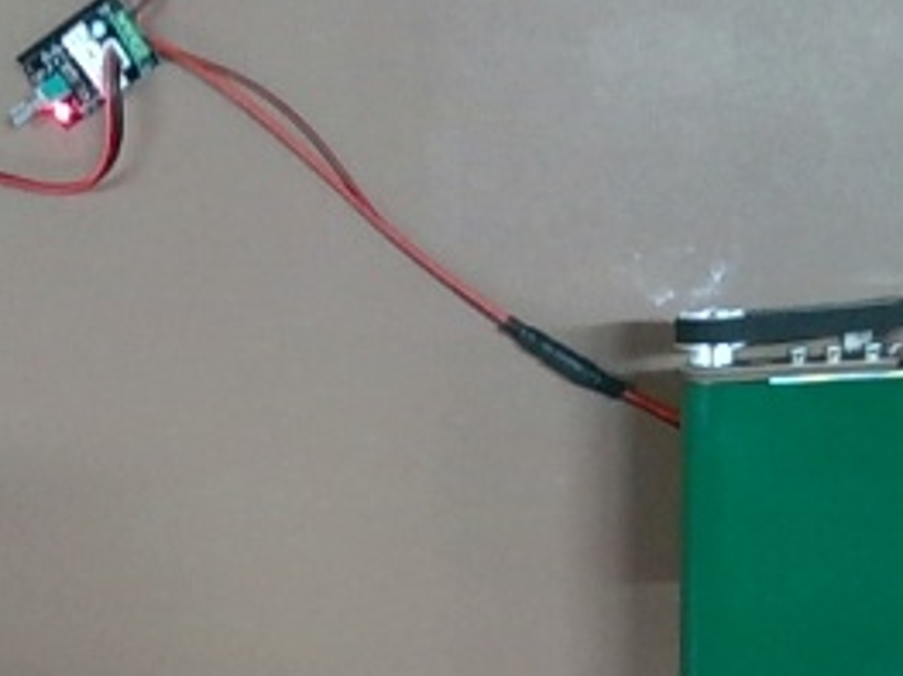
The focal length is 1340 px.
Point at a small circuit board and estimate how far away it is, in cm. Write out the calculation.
Position in the image: (66, 70)
Endpoints: (12, 113), (139, 24)
Span in the image = sqrt((139 - 12)^2 + (113 - 24)^2) = 155 px
Actual span ≈ 6.5 cm
Distance = focal length * actual span / span in the image = 1340 * 6.5 / 155 = 56.2 cm
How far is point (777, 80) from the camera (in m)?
0.550
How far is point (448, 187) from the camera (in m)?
0.565
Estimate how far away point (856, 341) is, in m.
0.524
